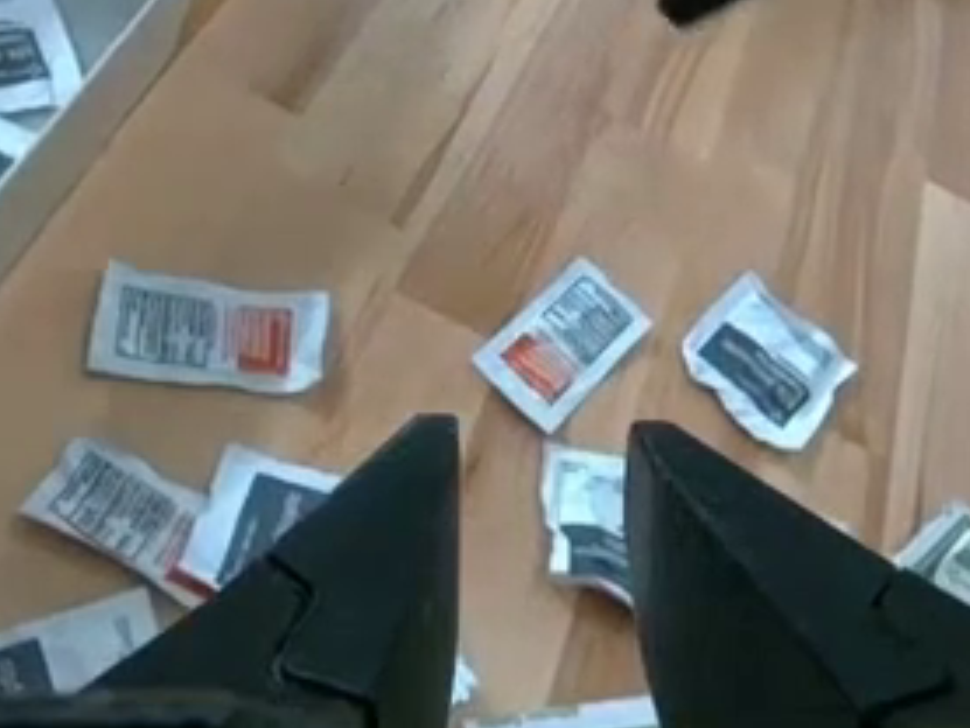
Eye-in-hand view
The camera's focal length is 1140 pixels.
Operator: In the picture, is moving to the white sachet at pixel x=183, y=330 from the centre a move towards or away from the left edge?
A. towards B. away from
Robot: A
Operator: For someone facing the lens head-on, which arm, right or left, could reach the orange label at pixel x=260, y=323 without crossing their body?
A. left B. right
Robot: B
